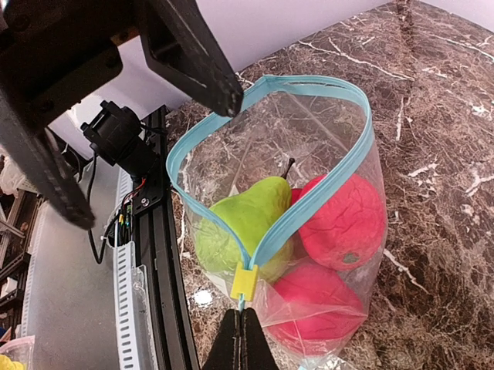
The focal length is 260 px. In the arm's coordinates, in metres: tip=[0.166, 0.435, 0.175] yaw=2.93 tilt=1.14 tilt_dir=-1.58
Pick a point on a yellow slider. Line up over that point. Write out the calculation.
Yellow slider: at (245, 283)
Going straight down, the gripper lands at: (290, 333)
Offset right in the picture ≈ 0.007 m (as if seen from straight overhead; perspective puts the point's pixel left of the landing spot)
Offset up in the picture ≈ 0.012 m
Picture right, in the arm's axes = (cos(yaw), sin(yaw)) = (cos(2.93), sin(2.93)) = (-0.978, 0.210)
Picture up, in the arm's axes = (-sin(yaw), cos(yaw)) = (-0.210, -0.978)
Move = offset right × picture right + offset up × picture up = 0.007 × (-0.978, 0.210) + 0.012 × (-0.210, -0.978) = (-0.009, -0.010) m
Goal = tip + move = (0.166, 0.435) + (-0.009, -0.010) = (0.157, 0.425) m
Length of the move = √((-0.009)² + (-0.010)²) = 0.013 m
Already lined up (within 0.02 m)? 0.013 < 0.02, so yes
